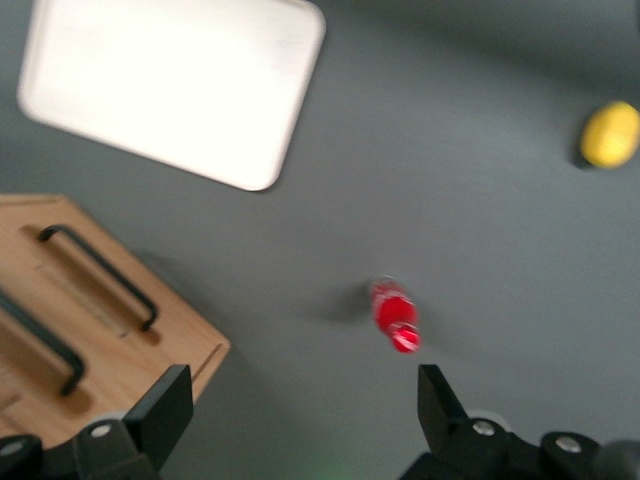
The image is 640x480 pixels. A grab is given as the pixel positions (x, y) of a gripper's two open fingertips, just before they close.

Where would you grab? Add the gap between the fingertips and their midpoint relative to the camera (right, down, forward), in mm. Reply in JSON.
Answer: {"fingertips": [[379, 337], [420, 317]], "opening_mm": 53, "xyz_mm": [87, 101, 445]}

